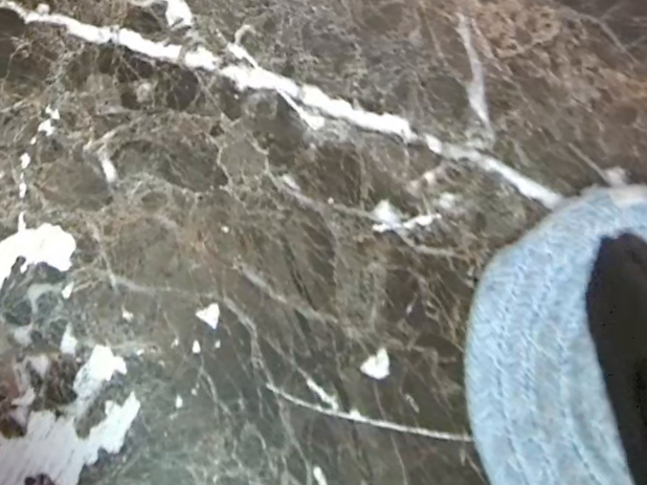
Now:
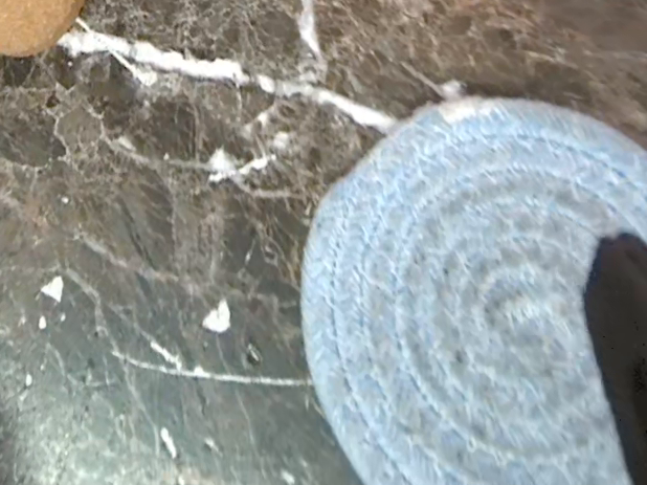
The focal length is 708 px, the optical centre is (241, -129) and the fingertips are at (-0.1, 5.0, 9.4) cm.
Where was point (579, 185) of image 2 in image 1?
out of view
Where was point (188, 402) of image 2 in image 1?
[343, 444]
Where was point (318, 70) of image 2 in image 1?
[486, 139]
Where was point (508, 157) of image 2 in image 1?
out of view
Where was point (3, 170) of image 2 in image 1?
[162, 191]
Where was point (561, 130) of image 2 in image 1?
out of view
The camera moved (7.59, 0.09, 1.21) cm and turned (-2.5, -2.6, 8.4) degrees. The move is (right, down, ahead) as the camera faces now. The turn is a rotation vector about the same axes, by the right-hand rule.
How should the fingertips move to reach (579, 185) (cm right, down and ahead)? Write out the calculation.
Match in image 1: out of view, so can't triangulate
Estimated depth ≈ 18.4 cm
Right of the camera ≈ 8.8 cm
Down from the camera ≈ 7.7 cm
From the fingertips = (right, down, depth) - fingertips = (8.8, 7.7, 18.4) - (-0.1, 5.0, 9.4) = (8.9, 2.7, 9.0) cm
Between the fingers? no
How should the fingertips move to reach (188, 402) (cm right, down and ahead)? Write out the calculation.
Match in image 1: (343, 444)
Lens distortion: small
Corrected for the turn = (343, 444) rotated by (2.5, 2.6, -8.4) degrees = (451, 377)
Shift in x = 451 - 188 = 263 px
Pixels from centre = 451 - 241 = 210 px
Depth = (focal length * move right - pixels from centre * move ahead) / shift = (708 * 7.59 - 210 * 1.21) / 263 = (5373.72 - 254.1) / 263 = 5119.62 / 263 = 19.5 cm
Right of the camera ≈ -1.5 cm
Down from the camera ≈ 13.7 cm
From the fingertips = (right, down, depth) - fingertips = (-1.5, 13.7, 19.5) - (-0.1, 5.0, 9.4) = (-1.4, 8.7, 10.1) cm
Between the fingers? no
